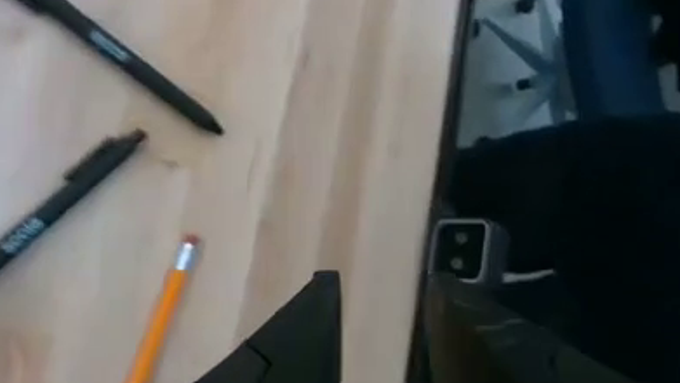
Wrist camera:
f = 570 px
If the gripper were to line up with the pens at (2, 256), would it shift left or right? It's left for the pens at (2, 256).
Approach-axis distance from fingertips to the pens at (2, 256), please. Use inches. 4.0 in forward.
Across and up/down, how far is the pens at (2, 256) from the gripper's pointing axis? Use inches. Go 5.5 in left and 1.6 in down.
